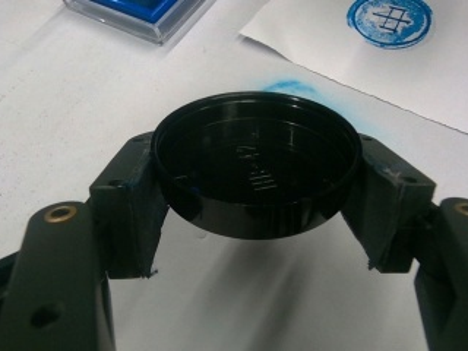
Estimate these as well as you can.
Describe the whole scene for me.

Two black gripper fingers hold a shallow, round black plastic piece above a white surface. Behind it are a blue smudge, a sheet of white paper with a round blue stamp mark, and part of a clear plastic case with something blue inside.

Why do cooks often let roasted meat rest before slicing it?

Resting helps the meat keep more of its juices when it is cut.

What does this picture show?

A black gripper is holding a round black plastic piece over a white surface, with blue ink marks nearby.

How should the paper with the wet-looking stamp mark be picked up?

By a clean edge, avoiding the ink.

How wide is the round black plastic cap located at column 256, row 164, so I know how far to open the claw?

4.9 cm.

